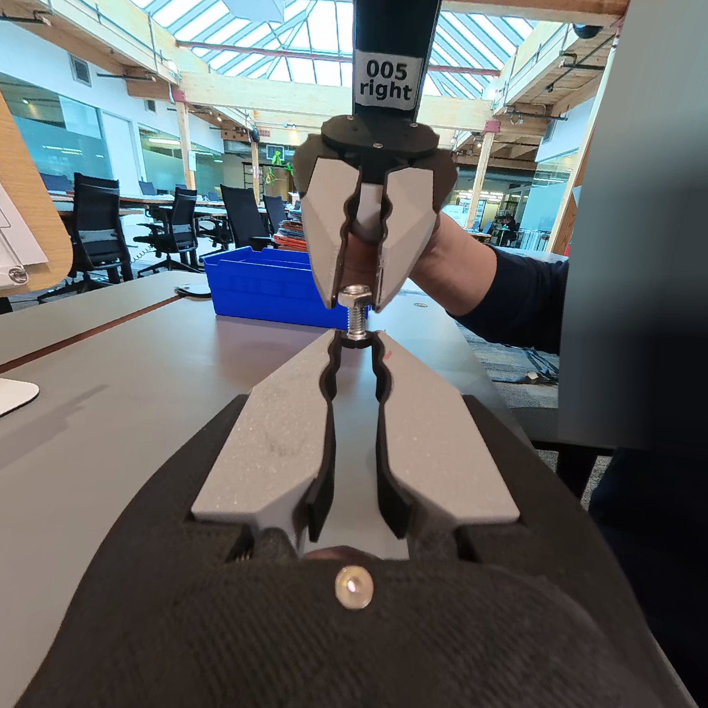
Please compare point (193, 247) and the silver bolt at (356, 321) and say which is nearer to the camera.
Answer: I'd say the silver bolt at (356, 321).
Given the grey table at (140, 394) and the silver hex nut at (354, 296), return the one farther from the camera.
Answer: That would be the grey table.
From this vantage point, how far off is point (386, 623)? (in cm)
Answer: Roughly 4.5 cm from the viewpoint.
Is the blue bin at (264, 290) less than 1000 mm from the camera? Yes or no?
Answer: Yes
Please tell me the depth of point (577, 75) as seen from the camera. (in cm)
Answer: Roughly 488.5 cm.
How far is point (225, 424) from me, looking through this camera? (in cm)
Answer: 8.4 cm from the camera.
